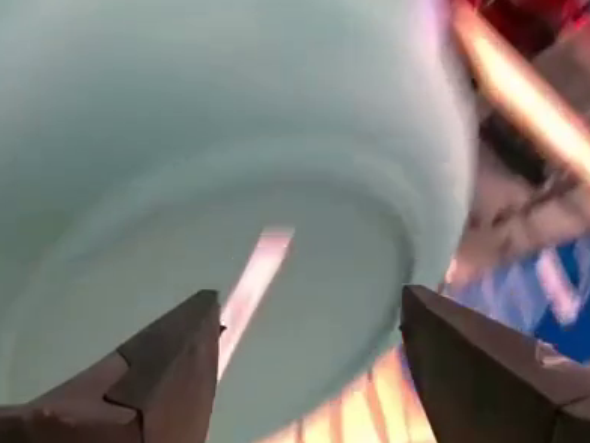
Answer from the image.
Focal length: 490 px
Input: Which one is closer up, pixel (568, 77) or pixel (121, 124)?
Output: Pixel (121, 124).
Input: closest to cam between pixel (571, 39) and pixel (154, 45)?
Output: Pixel (154, 45).
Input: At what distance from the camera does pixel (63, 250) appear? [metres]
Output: 0.108 metres.
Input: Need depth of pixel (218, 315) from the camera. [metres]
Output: 0.100 metres.
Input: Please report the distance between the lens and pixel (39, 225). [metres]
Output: 0.102 metres.
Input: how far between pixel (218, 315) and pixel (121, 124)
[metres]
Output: 0.045 metres.
